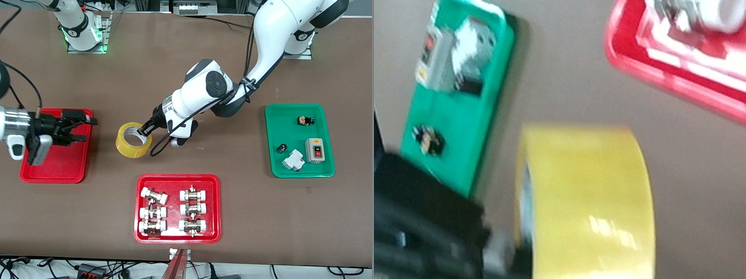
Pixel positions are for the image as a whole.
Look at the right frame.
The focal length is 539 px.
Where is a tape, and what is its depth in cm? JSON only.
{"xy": [584, 238], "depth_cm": 27.2}
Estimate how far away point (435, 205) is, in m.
0.307
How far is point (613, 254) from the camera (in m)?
0.274
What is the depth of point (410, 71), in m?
1.076
